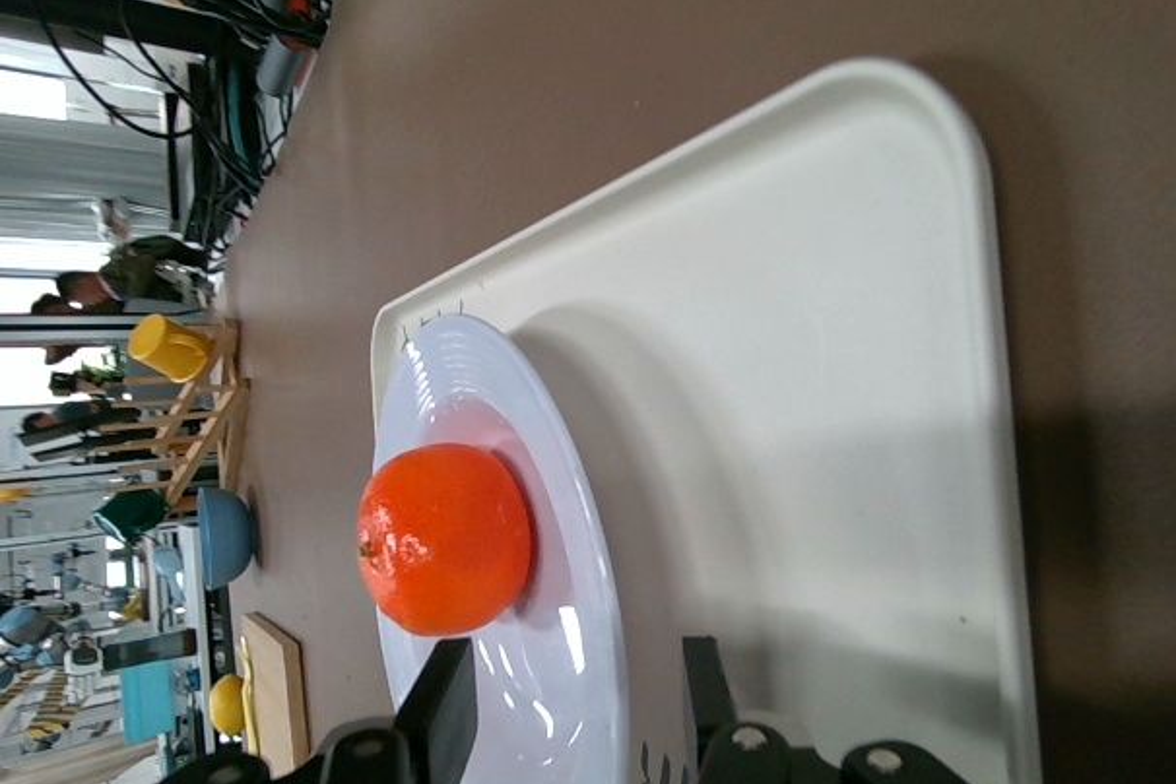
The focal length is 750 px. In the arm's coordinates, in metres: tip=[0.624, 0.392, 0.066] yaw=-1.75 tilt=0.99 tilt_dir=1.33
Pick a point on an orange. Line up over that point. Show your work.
Orange: pixel (447, 536)
Spot straight below the gripper: (773, 617)
Offset right in the image ≈ -0.117 m
Offset up in the image ≈ 0.004 m
Image right, in the arm's axes = (cos(yaw), sin(yaw)) = (cos(-1.75), sin(-1.75)) = (-0.178, -0.984)
Image up, in the arm's axes = (-sin(yaw), cos(yaw)) = (0.984, -0.178)
Move = offset right × image right + offset up × image up = -0.117 × (-0.178, -0.984) + 0.004 × (0.984, -0.178) = (0.025, 0.114) m
Goal = tip + move = (0.624, 0.392) + (0.025, 0.114) = (0.649, 0.506) m
Distance to move = √(0.025² + 0.114²) = 0.117 m
Lined up before the move (within 0.02 m)? 0.117 ≥ 0.02, so no
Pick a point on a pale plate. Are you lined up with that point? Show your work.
Pale plate: pixel (577, 571)
Spot straight below the gripper: (773, 617)
Offset right in the image ≈ -0.054 m
Offset up in the image ≈ 0.005 m
Image right, in the arm's axes = (cos(yaw), sin(yaw)) = (cos(-1.75), sin(-1.75)) = (-0.178, -0.984)
Image up, in the arm's axes = (-sin(yaw), cos(yaw)) = (0.984, -0.178)
Move = offset right × image right + offset up × image up = -0.054 × (-0.178, -0.984) + 0.005 × (0.984, -0.178) = (0.015, 0.052) m
Goal = tip + move = (0.624, 0.392) + (0.015, 0.052) = (0.639, 0.444) m
Distance to move = √(0.015² + 0.052²) = 0.054 m
Lined up (within 0.02 m)? 0.054 ≥ 0.02, so no
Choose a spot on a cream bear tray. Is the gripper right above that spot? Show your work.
Cream bear tray: pixel (816, 319)
Spot straight below the gripper: (773, 617)
Offset right in the image ≈ 0.015 m
Offset up in the image ≈ 0.077 m
Image right, in the arm's axes = (cos(yaw), sin(yaw)) = (cos(-1.75), sin(-1.75)) = (-0.178, -0.984)
Image up, in the arm's axes = (-sin(yaw), cos(yaw)) = (0.984, -0.178)
Move = offset right × image right + offset up × image up = 0.015 × (-0.178, -0.984) + 0.077 × (0.984, -0.178) = (0.073, -0.028) m
Goal = tip + move = (0.624, 0.392) + (0.073, -0.028) = (0.697, 0.364) m
Distance to move = √(0.073² + (-0.028)²) = 0.078 m
Lined up (within 0.02 m)? 0.078 ≥ 0.02, so no
